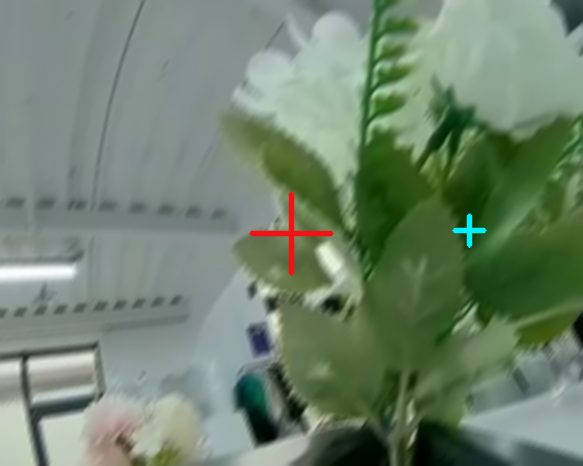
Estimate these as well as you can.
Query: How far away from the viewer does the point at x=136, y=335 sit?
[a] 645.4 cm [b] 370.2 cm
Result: [b]
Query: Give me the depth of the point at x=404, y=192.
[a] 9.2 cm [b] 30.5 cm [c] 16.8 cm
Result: [a]
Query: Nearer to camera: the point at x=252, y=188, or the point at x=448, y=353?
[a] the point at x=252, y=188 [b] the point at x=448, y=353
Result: [b]
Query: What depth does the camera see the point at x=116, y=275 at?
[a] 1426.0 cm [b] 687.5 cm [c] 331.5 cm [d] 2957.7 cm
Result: [c]
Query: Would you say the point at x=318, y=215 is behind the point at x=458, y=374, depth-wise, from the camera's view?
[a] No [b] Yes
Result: [b]
